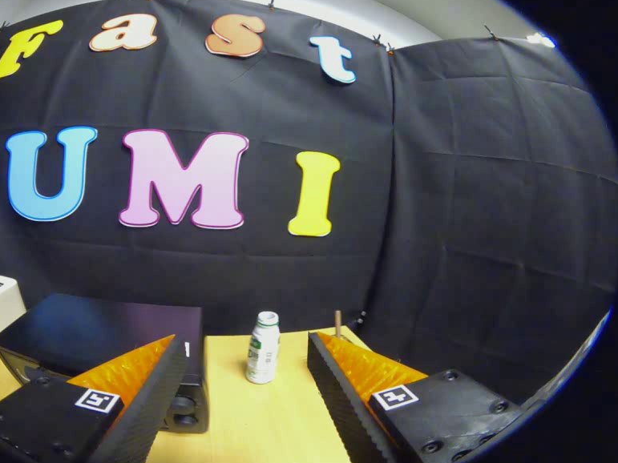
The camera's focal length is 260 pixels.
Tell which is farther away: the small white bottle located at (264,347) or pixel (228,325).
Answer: pixel (228,325)
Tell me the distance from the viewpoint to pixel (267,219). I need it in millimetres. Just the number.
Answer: 834
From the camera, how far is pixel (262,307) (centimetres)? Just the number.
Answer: 87.5
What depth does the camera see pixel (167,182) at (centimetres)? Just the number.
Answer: 66.9
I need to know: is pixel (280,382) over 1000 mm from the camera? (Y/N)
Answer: N
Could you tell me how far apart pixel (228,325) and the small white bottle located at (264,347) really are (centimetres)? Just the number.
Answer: 47.3
